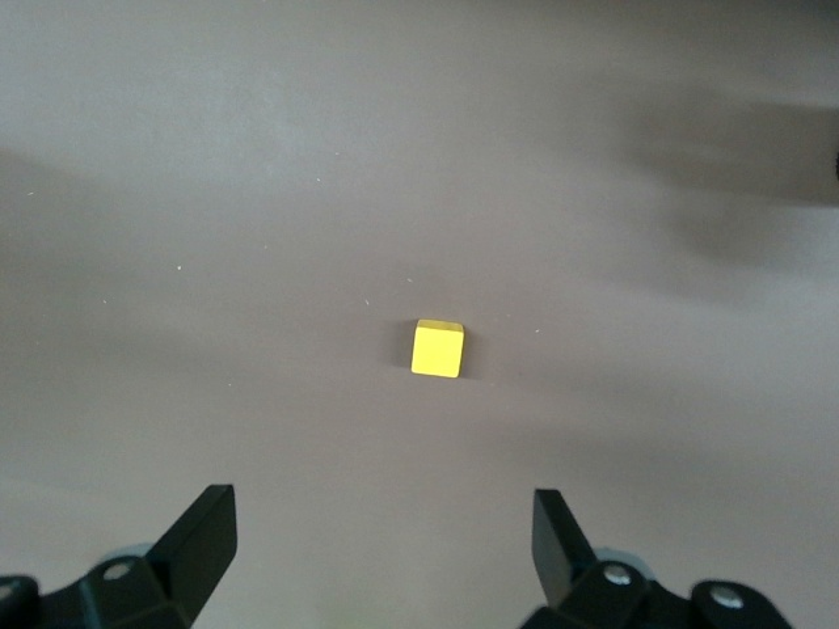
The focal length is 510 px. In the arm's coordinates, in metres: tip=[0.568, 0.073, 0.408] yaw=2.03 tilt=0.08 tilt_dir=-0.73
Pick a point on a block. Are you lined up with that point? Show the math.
Block: pixel (437, 349)
Going straight down, the gripper lands at: (436, 316)
Gap right in the image ≈ 0.002 m
Gap up in the image ≈ -0.027 m
Image right, in the arm's axes = (cos(yaw), sin(yaw)) = (cos(2.03), sin(2.03)) = (-0.443, 0.896)
Image up, in the arm's axes = (-sin(yaw), cos(yaw)) = (-0.896, -0.443)
Move = gap right × image right + gap up × image up = 0.002 × (-0.443, 0.896) + (-0.027) × (-0.896, -0.443) = (0.023, 0.014) m
Goal = tip + move = (0.568, 0.073) + (0.023, 0.014) = (0.591, 0.087) m
Distance to move = √(0.023² + 0.014²) = 0.027 m
Lined up (within 0.02 m)? 0.027 ≥ 0.02, so no
